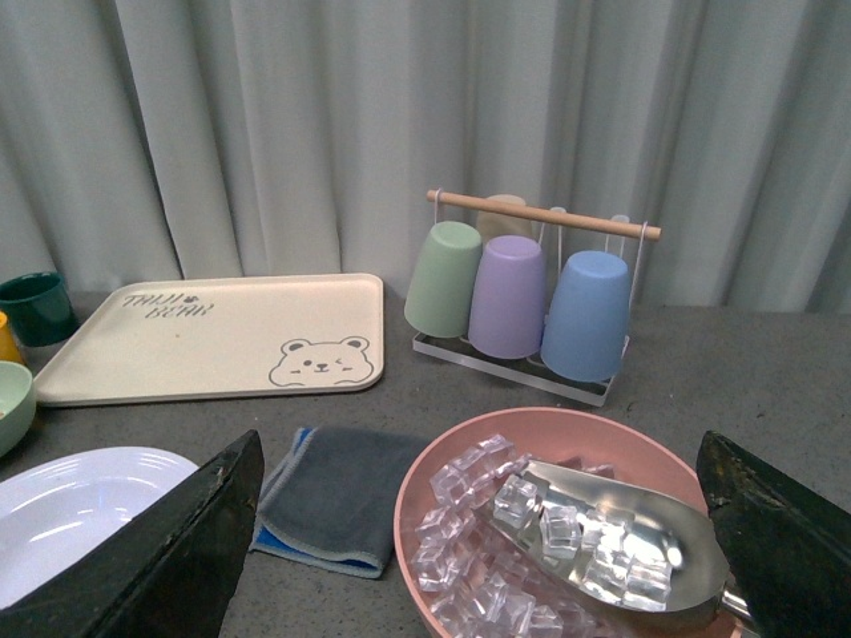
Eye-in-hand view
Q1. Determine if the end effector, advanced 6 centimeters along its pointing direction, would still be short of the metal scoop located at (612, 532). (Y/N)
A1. Y.

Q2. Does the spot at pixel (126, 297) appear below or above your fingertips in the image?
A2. Above.

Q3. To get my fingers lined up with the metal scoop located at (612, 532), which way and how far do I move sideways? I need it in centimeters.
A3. 10 right

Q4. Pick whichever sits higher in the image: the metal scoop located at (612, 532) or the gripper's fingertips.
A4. The gripper's fingertips.

